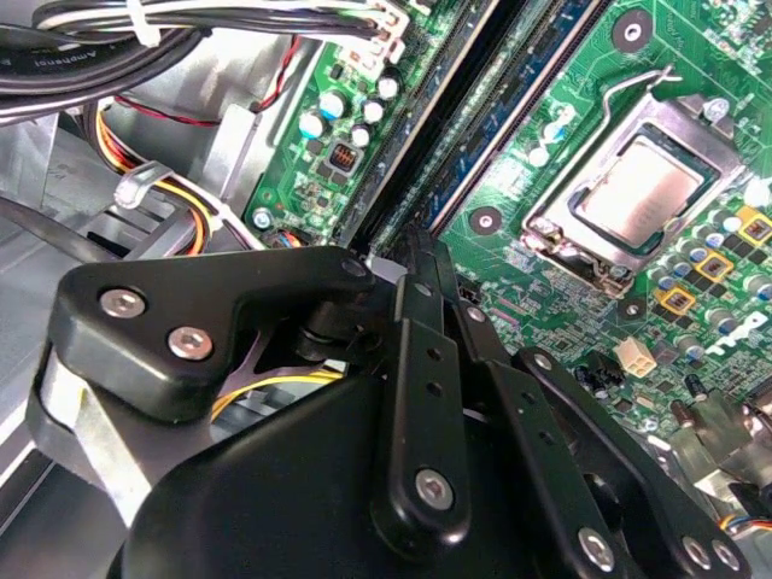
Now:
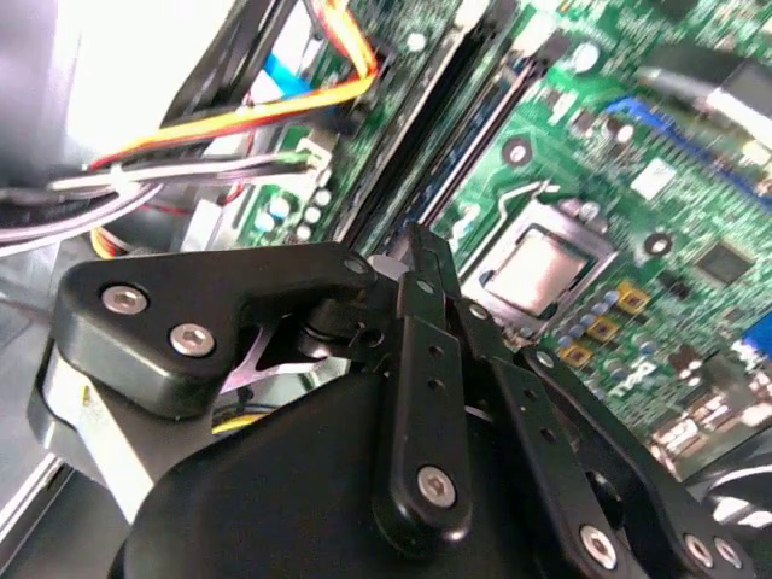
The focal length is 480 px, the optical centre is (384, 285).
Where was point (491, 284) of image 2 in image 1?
[583, 207]
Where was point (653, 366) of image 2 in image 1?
[764, 317]
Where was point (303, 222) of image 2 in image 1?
[359, 124]
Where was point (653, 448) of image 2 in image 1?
[751, 420]
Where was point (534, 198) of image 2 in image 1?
[649, 92]
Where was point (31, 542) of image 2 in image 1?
[24, 517]
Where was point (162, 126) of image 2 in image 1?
out of view
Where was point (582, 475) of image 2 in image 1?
on the gripper
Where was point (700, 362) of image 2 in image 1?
out of view
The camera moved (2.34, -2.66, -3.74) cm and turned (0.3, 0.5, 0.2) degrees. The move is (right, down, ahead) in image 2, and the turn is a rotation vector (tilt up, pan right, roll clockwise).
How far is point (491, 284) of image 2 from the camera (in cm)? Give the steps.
Same point in image 1: (583, 207)
Lens distortion: small
With the camera's turn undone = (583, 207) rotated by (-0.3, -0.5, -0.2) degrees = (578, 209)
Disparity in x = 578 - 491 = 87 px
Pixels from centre = 578 - 384 = 194 px
Depth = (focal length × move right - pixels from centre × move ahead) / disparity = (480 × 2.34 - 194 × (-3.74)) / 87 = (1123.2 - (-725.56)) / 87 = 1848.76 / 87 = 21.3 cm
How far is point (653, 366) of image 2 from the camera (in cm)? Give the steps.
Same point in image 1: (764, 317)
Lens distortion: small
With the camera's turn undone = (764, 317) rotated by (-0.3, -0.5, -0.2) degrees = (757, 318)
Disparity in x = 757 - 653 = 104 px
Pixels from centre = 757 - 384 = 373 px
Depth = (focal length × move right - pixels from centre × move ahead) / disparity = (480 × 2.34 - 373 × (-3.74)) / 104 = (1123.2 - (-1395.02)) / 104 = 2518.22 / 104 = 24.2 cm
